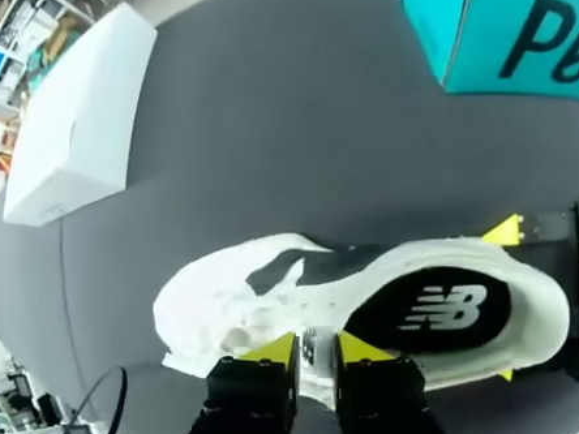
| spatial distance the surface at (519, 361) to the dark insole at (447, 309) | 2.6 in. |
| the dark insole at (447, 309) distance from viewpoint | 5.9 in. |
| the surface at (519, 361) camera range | 3.4 in. |
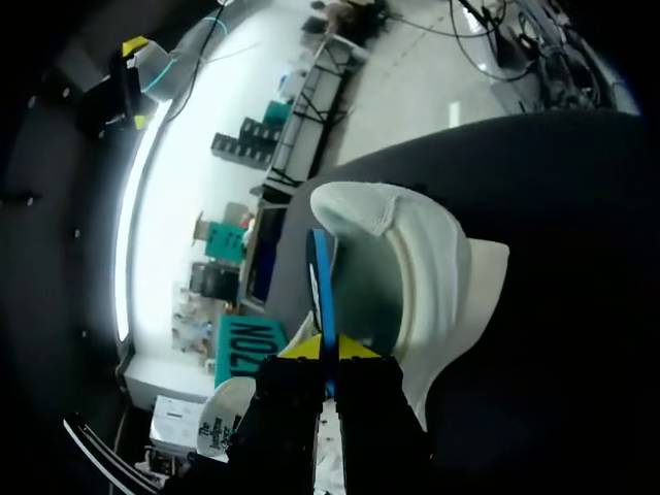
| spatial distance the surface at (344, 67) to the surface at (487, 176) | 157.2 in. |
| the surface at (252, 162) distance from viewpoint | 91.6 in. |
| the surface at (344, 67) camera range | 105.7 in. |
